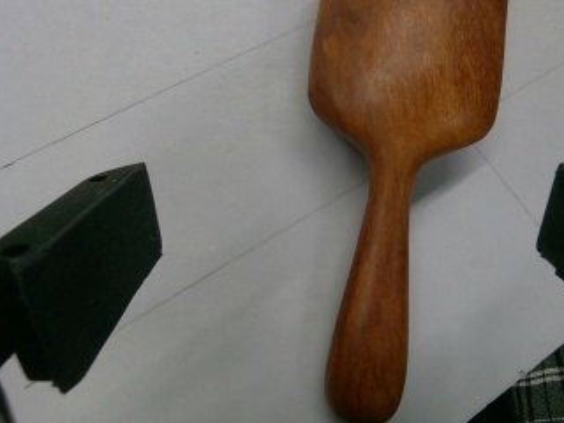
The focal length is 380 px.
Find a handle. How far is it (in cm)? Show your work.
Pixel: (367, 365)
Edges: (345, 289), (408, 298)
Span in the image = √((408 - 345)² + (298 - 289)²) = 64 px
True span ≈ 2.4 cm
Distance = focal length · true span / span in the image = 380 · 2.4 / 64 = 14.2 cm
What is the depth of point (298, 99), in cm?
19.4
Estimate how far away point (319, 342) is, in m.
0.16
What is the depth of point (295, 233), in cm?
17.4
